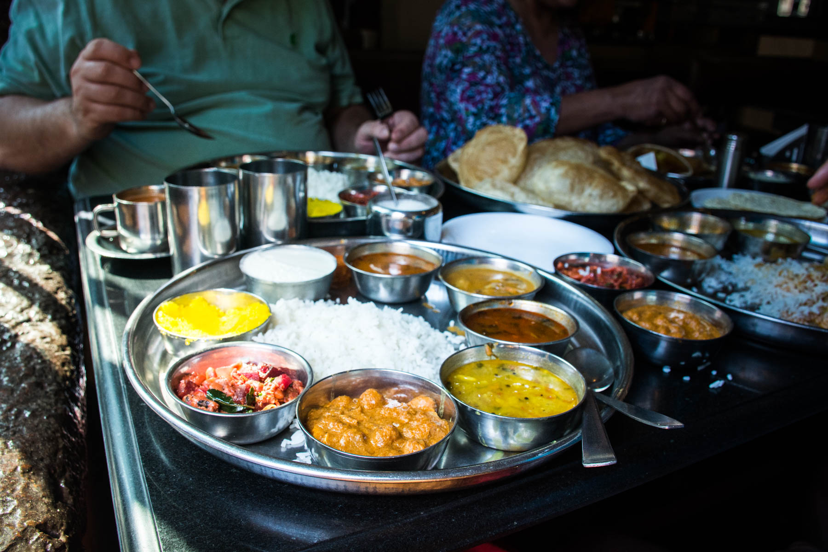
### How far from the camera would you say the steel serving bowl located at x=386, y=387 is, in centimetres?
about 42.5 cm

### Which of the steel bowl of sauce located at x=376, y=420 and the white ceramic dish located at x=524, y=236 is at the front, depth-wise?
the steel bowl of sauce

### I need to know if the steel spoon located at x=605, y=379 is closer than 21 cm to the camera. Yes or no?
no

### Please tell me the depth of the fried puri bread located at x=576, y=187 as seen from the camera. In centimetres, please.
about 76.1 cm

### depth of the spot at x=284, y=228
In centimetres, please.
about 61.6 cm

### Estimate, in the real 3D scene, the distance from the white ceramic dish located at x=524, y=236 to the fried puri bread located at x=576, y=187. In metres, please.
about 0.107 m

